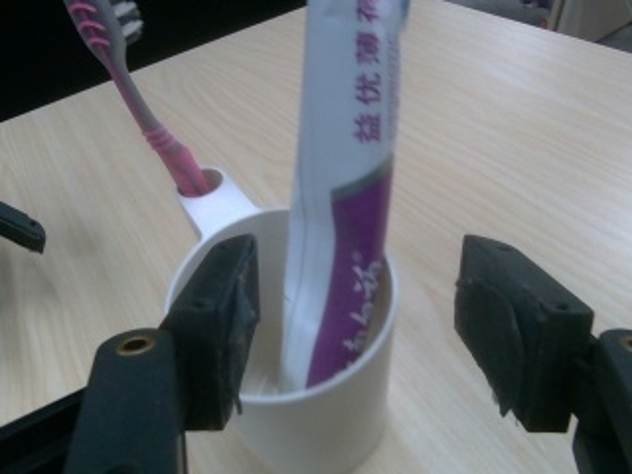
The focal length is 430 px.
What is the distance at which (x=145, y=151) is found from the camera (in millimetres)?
384

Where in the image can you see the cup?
(326, 423)

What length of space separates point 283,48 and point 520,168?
12.21 inches

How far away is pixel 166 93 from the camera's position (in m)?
0.453

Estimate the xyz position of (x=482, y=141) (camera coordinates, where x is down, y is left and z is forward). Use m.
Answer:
(-0.075, -0.131, 0.336)

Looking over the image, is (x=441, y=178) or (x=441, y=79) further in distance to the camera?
(x=441, y=79)

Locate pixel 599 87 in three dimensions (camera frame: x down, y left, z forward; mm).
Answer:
(-130, -246, 368)

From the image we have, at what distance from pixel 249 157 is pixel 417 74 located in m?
0.190

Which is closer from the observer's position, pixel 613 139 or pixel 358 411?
pixel 358 411

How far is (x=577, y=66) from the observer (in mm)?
397

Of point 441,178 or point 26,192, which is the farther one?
point 26,192

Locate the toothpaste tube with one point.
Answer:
(342, 178)

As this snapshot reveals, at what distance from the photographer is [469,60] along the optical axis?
42.7cm

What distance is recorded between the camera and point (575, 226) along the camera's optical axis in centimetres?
26.8

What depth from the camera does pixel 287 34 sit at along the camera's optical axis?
0.521 m

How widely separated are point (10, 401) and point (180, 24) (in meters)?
0.510

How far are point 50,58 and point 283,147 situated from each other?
0.386 m

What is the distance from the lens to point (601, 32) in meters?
1.707

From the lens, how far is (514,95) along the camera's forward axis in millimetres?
375
